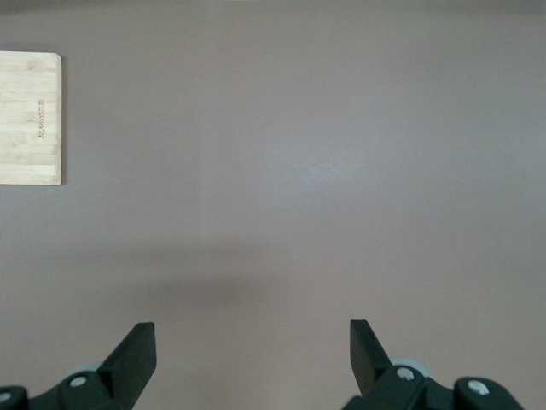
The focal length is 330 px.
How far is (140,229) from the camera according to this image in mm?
620

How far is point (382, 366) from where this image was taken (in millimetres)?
114

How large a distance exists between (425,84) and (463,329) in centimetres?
47.9

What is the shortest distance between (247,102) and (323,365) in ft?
1.710

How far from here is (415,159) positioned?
626 millimetres

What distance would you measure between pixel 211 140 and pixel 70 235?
32.1 centimetres

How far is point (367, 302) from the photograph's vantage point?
0.634 metres

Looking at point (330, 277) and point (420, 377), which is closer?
point (420, 377)

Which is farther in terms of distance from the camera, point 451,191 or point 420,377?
point 451,191

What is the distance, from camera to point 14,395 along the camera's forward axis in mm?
97

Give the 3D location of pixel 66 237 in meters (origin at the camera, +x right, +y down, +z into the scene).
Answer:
(-0.395, 0.058, 0.618)

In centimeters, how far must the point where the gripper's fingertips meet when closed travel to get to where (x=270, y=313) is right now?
48.8

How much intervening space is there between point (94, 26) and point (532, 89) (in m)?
0.836

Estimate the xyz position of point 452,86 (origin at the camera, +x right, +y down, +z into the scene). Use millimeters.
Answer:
(338, -228, 623)

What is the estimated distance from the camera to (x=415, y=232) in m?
0.631

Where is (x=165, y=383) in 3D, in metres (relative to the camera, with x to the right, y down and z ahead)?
(-0.212, 0.340, 0.631)

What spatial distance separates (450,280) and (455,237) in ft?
0.273

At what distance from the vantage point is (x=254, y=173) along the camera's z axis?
62.1 centimetres

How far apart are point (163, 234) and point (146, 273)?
82 millimetres

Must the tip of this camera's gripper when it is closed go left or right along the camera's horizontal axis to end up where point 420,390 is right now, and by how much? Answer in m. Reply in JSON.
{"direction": "right", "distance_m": 0.054}

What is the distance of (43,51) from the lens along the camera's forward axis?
0.606 m

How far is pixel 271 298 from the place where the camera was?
0.630m

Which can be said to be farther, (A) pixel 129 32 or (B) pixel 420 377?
(A) pixel 129 32

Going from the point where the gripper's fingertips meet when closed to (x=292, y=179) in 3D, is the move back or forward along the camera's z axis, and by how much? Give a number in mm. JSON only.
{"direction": "forward", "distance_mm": 459}

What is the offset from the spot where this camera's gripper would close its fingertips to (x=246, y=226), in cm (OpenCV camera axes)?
(-4.2, -2.1, 46.1)
